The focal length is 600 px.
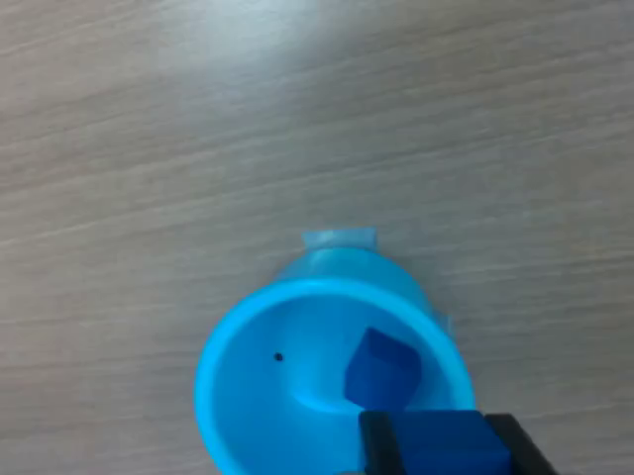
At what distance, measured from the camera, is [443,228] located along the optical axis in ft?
0.883

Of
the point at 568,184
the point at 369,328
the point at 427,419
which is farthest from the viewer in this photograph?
the point at 369,328

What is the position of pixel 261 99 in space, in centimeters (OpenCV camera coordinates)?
(-2.4, -6.1, 26.6)

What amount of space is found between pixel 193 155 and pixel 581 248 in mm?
176

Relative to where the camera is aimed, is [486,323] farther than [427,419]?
Yes

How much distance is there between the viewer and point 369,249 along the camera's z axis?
10.82 inches

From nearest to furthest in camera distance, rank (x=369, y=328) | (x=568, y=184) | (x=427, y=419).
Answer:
(x=427, y=419)
(x=568, y=184)
(x=369, y=328)

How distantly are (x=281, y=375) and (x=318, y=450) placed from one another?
0.039 meters

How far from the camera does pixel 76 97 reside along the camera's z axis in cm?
27.7

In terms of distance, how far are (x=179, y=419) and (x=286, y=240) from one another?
111 mm

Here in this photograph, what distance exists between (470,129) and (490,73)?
0.023m

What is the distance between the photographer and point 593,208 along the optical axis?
10.20 inches

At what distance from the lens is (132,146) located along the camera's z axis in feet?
0.915

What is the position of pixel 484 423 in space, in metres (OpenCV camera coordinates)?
(0.041, 0.045, 0.149)

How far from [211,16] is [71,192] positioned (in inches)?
4.16

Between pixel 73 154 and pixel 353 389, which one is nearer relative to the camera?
pixel 353 389

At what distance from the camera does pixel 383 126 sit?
0.262m

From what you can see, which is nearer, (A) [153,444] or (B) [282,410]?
(B) [282,410]

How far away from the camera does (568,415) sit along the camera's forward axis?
11.17 inches

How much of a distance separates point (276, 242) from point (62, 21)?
135 mm

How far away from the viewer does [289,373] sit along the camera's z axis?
0.288 meters

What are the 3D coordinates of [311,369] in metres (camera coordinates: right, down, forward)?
(-0.002, 0.062, 0.287)

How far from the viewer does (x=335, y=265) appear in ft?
0.772
